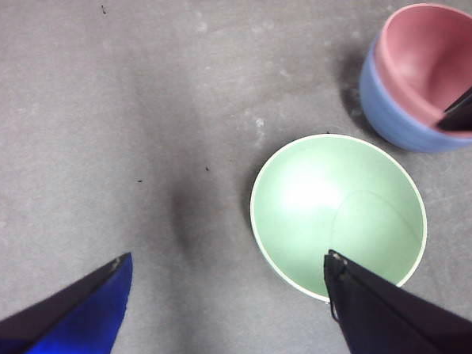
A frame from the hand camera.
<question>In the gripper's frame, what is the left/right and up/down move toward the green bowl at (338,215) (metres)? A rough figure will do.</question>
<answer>0.11 m to the right / 0.08 m down</answer>
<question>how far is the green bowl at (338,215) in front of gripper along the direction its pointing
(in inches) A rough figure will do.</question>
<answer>9 in</answer>
